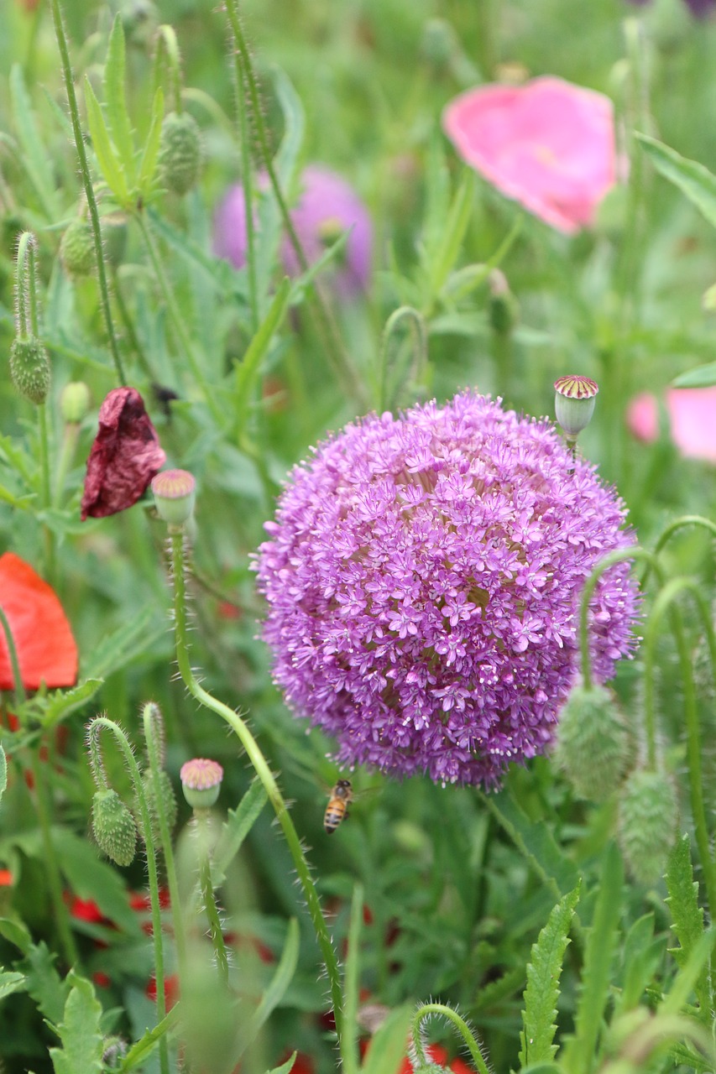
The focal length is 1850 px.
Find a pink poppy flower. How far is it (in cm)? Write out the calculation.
Position in the image: (540, 145)
Edge pixels: (454, 100), (611, 186)
Apparent size = sqrt((611 - 454)^2 + (186 - 100)^2) = 179 px
Actual size ≈ 7.3 cm
Depth = focal length * actual size / apparent size = 1850 * 7.3 / 179 = 75.4 cm
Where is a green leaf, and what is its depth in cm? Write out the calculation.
Position in the image: (545, 982)
Edge pixels: (532, 1062), (577, 884)
Apparent size = sqrt((577 - 532)^2 + (1062 - 884)^2) = 184 px
Actual size ≈ 4.1 cm
Depth = focal length * actual size / apparent size = 1850 * 4.1 / 184 = 41.2 cm
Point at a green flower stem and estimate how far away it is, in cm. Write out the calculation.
Position in the image: (261, 772)
Edge pixels: (171, 536), (339, 1039)
Apparent size = sqrt((339 - 171)^2 + (1039 - 536)^2) = 530 px
Actual size ≈ 12.3 cm
Depth = focal length * actual size / apparent size = 1850 * 12.3 / 530 = 42.9 cm
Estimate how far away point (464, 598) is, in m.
0.44
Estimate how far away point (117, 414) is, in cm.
46.6
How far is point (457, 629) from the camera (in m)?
0.44
